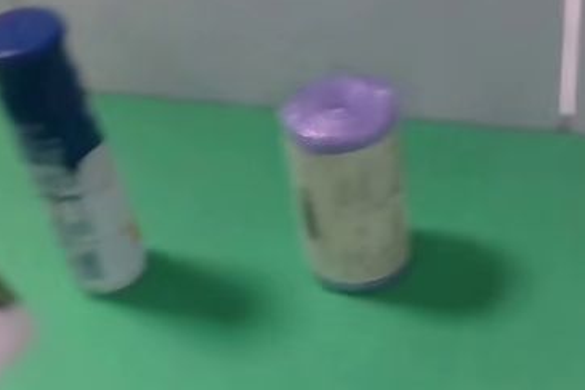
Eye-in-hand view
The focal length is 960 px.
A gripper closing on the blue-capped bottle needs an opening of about 4.2 cm.
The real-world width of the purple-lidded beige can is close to 5.8 cm.
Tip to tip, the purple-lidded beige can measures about 11.7 cm.
